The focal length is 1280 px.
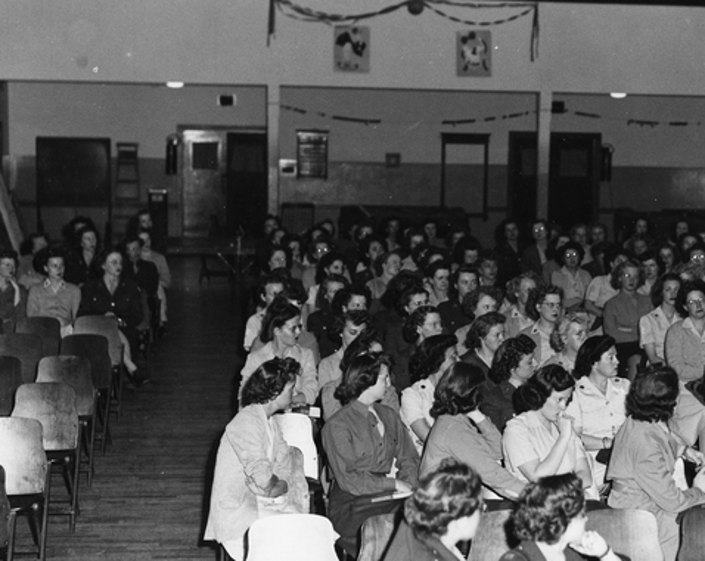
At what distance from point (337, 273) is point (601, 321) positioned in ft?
7.35

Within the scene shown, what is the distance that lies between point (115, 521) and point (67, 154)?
14.5 m

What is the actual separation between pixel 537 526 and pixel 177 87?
18286 mm

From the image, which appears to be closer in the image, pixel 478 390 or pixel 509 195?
pixel 478 390

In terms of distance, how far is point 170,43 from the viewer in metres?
17.5

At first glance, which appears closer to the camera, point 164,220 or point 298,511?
point 298,511

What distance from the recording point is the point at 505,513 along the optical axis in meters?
4.99

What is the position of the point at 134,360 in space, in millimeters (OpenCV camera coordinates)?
(-1862, 689, 11142)

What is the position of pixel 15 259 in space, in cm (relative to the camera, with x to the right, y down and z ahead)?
(-272, -17, 1054)

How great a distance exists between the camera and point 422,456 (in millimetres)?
5629

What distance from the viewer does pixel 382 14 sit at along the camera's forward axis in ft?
57.7

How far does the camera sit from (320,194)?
70.2 feet

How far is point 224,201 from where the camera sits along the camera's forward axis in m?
21.5

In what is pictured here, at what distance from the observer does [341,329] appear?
7752 mm

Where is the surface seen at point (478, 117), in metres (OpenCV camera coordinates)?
(2.12, -2.74, 21.45)

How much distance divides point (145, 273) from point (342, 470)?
269 inches

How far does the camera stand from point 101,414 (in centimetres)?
943

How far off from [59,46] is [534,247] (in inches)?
303

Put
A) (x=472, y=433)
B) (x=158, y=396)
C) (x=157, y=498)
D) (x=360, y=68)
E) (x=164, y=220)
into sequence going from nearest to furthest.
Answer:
(x=472, y=433) < (x=157, y=498) < (x=158, y=396) < (x=360, y=68) < (x=164, y=220)

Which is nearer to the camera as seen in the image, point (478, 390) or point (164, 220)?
point (478, 390)

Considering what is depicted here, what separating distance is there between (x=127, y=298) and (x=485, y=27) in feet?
28.7

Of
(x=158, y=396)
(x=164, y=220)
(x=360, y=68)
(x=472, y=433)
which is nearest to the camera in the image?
(x=472, y=433)

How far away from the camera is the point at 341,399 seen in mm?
5703
